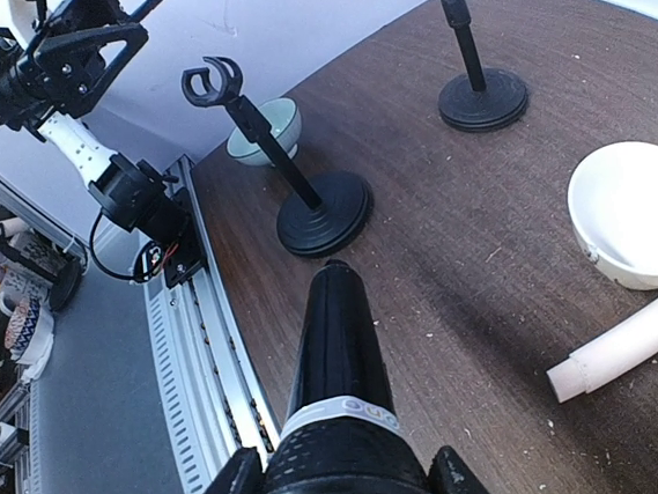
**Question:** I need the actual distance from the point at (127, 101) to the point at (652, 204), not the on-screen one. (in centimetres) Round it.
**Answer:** Somewhere around 75 cm.

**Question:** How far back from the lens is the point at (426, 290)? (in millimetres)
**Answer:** Estimated at 328 mm.

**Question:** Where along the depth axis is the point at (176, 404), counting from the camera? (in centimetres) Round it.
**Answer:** 39 cm.

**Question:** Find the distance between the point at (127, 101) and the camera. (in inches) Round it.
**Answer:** Looks like 24 in.

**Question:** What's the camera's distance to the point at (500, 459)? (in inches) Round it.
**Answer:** It's 9 in away.

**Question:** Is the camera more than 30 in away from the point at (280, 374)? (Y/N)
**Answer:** N

